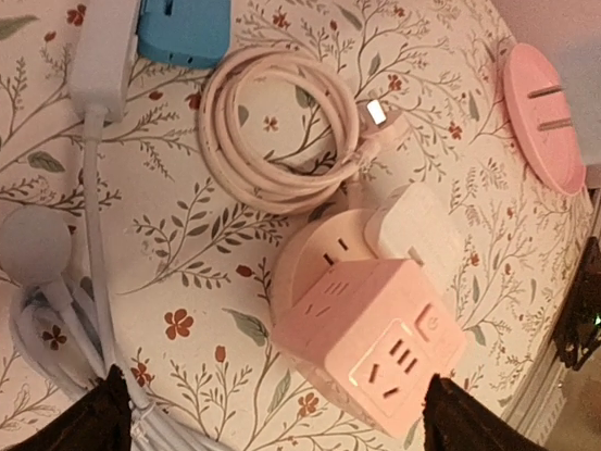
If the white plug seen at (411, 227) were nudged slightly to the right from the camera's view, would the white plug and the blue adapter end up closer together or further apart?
Further apart
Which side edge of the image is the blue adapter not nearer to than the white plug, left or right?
Right
